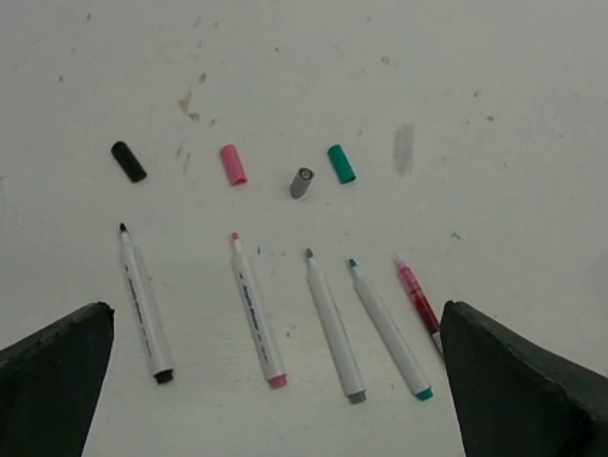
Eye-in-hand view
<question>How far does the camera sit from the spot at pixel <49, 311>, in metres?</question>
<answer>0.358</answer>
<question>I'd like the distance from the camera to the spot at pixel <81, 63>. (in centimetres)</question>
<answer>42.7</answer>
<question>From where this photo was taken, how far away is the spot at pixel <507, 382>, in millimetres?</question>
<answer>100</answer>
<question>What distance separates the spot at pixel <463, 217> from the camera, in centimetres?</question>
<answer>45.1</answer>
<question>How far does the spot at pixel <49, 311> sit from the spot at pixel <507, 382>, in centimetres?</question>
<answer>32.8</answer>
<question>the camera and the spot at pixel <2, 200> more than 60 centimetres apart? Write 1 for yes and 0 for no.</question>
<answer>0</answer>
